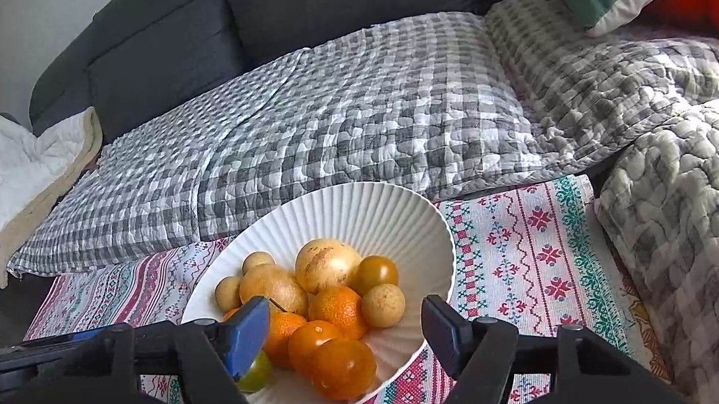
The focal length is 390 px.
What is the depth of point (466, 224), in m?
0.267
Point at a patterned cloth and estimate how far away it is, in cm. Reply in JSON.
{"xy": [437, 105], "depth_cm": 35.1}
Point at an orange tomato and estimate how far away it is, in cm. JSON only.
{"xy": [309, 337], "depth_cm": 20.5}
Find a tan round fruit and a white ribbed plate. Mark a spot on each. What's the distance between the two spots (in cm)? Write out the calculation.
Tan round fruit: pixel (385, 302), depth ~ 21.6 cm
White ribbed plate: pixel (381, 219), depth ~ 29.6 cm
Gap across the image ~ 4.6 cm
Depth gap = 29.6 - 21.6 = 8.0 cm
Distance = sqrt(gap across the image**2 + depth gap**2) = sqrt(4.6**2 + 8.0**2) = 9.2 cm
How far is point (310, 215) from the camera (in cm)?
33.4
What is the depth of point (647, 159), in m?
0.193
